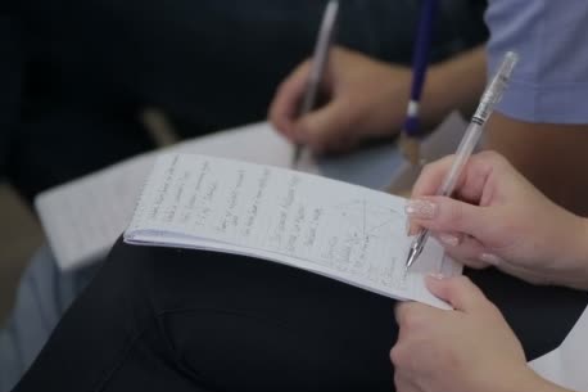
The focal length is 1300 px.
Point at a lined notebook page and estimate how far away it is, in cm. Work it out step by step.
Position in the image: (286, 224)
Endpoints: (143, 190), (461, 267)
Span in pixels = sqrt((461 - 143)**2 + (267 - 190)**2) = 327 px
Real span ~ 19.5 cm
Depth = focal length * real span / span in pixels = 1300 * 19.5 / 327 = 77.5 cm
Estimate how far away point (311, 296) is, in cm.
76.7
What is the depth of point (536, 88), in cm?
85.3
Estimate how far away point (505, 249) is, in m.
0.77
